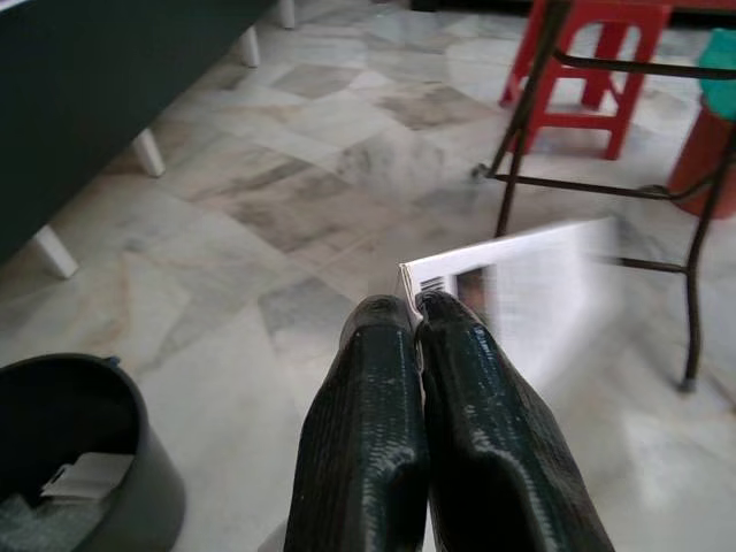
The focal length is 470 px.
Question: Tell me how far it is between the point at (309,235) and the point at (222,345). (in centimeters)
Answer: 36.1

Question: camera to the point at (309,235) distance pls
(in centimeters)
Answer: 118.7

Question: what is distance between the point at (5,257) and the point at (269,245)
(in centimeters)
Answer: 52.5

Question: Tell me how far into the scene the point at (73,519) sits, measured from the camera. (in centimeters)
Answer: 71.0

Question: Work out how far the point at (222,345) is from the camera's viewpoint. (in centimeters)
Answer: 97.7

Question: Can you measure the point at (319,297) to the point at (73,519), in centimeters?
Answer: 58.2

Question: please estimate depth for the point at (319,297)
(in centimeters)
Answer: 105.4

